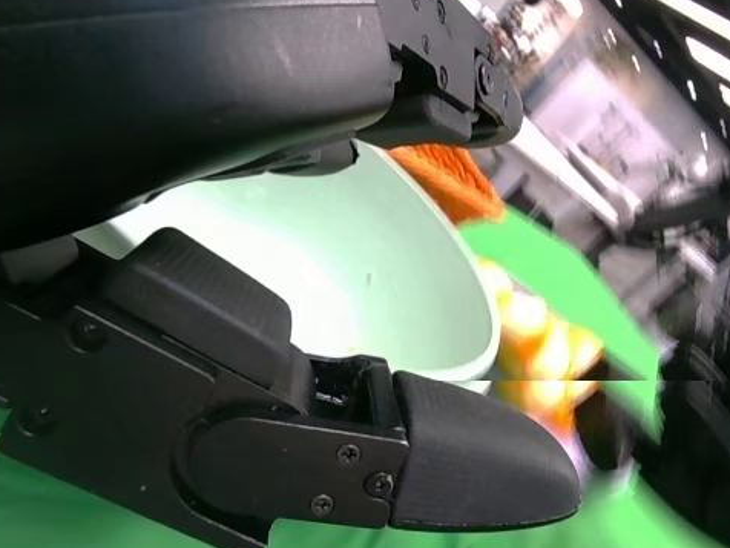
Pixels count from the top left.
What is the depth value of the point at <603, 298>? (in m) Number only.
0.829

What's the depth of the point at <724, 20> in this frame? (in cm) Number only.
499.4

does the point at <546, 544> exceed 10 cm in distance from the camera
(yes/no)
yes

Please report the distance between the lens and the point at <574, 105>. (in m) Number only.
5.086

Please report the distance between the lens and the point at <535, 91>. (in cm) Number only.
513.0

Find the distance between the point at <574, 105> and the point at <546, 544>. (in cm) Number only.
532.0

